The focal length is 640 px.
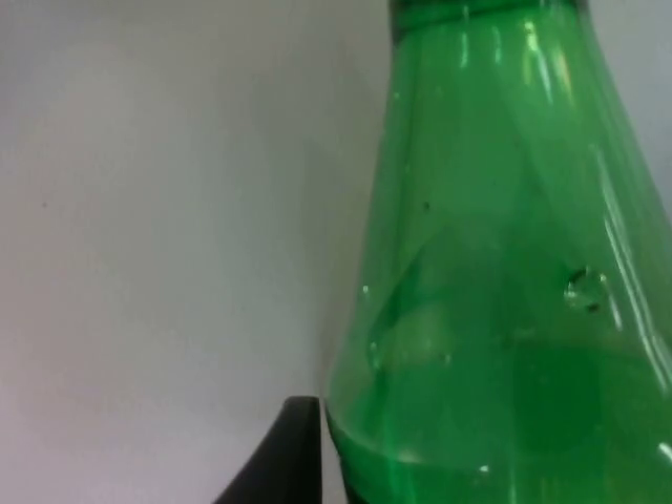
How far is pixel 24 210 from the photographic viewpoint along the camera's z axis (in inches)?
4.87

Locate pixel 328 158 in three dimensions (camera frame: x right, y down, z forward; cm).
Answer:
(-0.2, -2.0, 12.2)

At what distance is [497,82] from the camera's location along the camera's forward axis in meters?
0.122

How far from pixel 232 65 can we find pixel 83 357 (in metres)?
0.065

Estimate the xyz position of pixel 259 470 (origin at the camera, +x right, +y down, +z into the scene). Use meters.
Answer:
(-0.011, 0.028, 0.088)

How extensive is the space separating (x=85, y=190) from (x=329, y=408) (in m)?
0.065

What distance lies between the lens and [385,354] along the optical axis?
0.436ft

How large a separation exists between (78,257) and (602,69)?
10.5 cm

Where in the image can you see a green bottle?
(504, 264)

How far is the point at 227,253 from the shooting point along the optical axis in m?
0.126

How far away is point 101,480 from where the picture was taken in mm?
138

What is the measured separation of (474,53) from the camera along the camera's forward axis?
121 mm

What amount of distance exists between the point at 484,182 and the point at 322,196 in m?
0.031

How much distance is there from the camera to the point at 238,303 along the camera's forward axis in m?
0.129

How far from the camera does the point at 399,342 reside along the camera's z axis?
5.21 inches
